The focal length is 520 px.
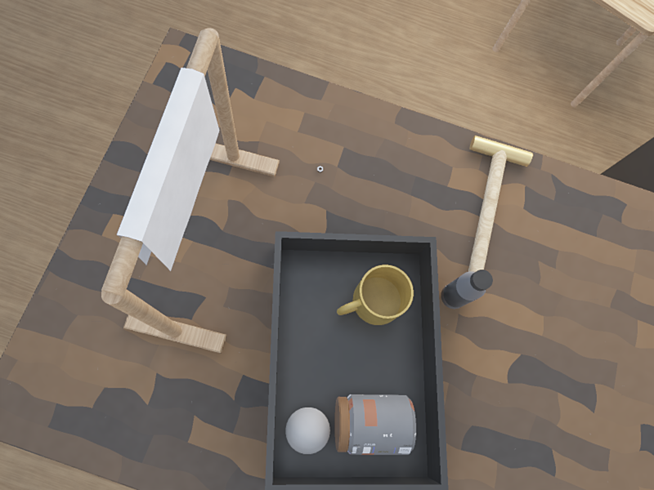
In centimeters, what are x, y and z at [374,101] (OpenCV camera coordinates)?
(8.9, -27.3, 99.6)

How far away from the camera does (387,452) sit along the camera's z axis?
76.4cm

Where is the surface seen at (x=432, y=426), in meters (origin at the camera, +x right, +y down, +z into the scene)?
(0.161, 0.277, 0.799)

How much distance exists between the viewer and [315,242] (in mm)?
856

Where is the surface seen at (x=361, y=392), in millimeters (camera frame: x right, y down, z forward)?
(56, 237, 844)

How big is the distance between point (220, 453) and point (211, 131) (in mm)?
484

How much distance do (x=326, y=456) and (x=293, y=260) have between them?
1.042 feet

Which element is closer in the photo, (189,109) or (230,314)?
(189,109)

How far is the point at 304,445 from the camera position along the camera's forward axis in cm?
75.9

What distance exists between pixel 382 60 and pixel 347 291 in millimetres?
1438

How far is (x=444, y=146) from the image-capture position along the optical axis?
3.223 ft

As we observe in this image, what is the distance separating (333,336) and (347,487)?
23.0cm

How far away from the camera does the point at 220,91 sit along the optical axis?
0.71 meters

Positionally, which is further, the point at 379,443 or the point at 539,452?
the point at 539,452

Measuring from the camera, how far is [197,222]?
0.90 m

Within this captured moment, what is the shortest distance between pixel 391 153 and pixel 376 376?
15.83 inches

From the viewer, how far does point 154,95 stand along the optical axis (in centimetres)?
96.2

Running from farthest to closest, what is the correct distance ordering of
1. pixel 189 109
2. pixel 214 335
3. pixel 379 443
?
pixel 214 335
pixel 379 443
pixel 189 109

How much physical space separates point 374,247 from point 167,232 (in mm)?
375

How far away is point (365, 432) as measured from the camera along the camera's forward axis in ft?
2.45

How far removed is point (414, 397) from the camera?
849 mm

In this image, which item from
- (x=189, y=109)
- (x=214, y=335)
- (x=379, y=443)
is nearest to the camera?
(x=189, y=109)

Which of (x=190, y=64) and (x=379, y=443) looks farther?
(x=379, y=443)
